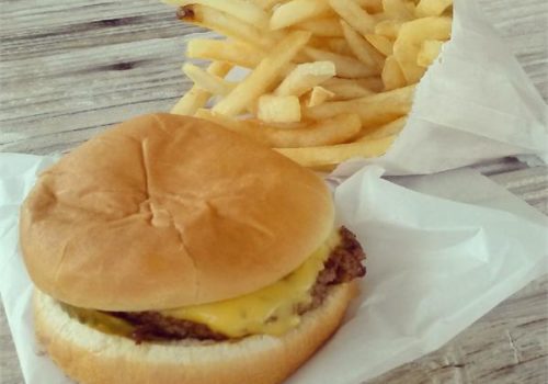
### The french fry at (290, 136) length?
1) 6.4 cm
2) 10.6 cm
1

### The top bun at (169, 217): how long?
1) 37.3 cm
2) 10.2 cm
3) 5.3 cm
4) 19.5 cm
2

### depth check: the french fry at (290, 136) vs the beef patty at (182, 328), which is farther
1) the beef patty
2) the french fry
2

